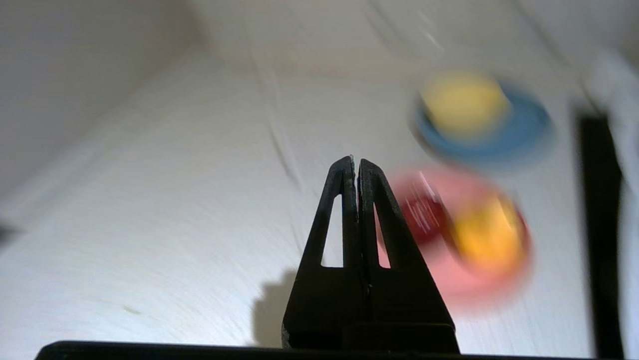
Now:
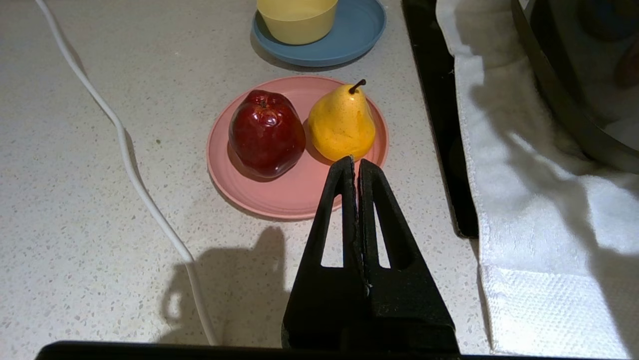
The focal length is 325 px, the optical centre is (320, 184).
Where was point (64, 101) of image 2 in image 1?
[259, 151]
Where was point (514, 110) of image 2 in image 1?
out of view
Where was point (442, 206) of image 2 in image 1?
[585, 344]
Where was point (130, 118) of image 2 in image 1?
[302, 175]
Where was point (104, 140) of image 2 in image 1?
[281, 189]
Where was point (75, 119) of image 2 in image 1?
[264, 166]
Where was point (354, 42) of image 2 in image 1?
[513, 142]
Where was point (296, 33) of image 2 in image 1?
[457, 127]
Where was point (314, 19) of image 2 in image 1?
[477, 118]
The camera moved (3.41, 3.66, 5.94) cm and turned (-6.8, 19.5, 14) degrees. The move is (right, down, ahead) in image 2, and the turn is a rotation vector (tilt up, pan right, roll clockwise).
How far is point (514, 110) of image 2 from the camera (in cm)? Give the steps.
In image 1: out of view, so can't triangulate
Depth by eye ≈ 38.2 cm
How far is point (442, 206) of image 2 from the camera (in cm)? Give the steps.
In image 1: (585, 344)
Lens distortion: small
Corrected for the turn = (585, 344) rotated by (6.8, -19.5, -14) degrees = (450, 233)
Disparity in y = 233 - 206 = 27 px
Pixels from centre = 233 - 184 = 49 px
Depth = (focal length · move down - pixels from centre · move ahead) / disparity = (325 · 3.66 - 49 · 5.94) / 27 = (1189.5 - 291.06) / 27 = 898.44 / 27 = 33.3 cm
